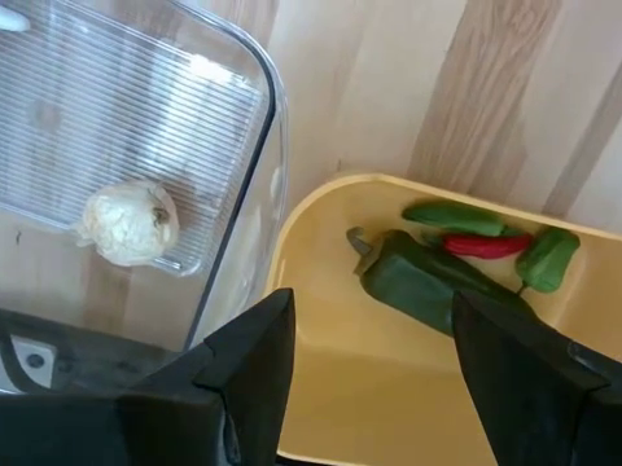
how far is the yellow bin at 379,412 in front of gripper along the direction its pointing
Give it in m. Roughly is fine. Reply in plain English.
In the gripper's forward direction, the gap from the tips to the yellow bin at 379,412 measures 0.10 meters.
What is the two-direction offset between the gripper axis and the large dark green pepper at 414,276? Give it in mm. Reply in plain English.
The in-plane displacement from the gripper axis to the large dark green pepper at 414,276 amounts to 31 millimeters right and 39 millimeters down.
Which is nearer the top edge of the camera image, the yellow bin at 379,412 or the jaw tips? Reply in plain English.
The jaw tips are closer to the top edge than the yellow bin at 379,412.
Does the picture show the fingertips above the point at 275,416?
Yes.
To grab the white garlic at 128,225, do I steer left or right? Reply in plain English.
With respect to the fingers, the white garlic at 128,225 is located on the left.
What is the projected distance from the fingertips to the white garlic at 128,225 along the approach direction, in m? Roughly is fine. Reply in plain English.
Depth-wise, along the approach, the white garlic at 128,225 lies in front of the fingers by 0.09 meters.
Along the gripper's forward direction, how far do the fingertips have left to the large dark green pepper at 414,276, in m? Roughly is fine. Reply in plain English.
Measured along the approach axis, the fingertips are short of the large dark green pepper at 414,276 by 0.10 meters.
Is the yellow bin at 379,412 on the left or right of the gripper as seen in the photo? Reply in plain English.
Relative to the end effector, the yellow bin at 379,412 falls on the right.
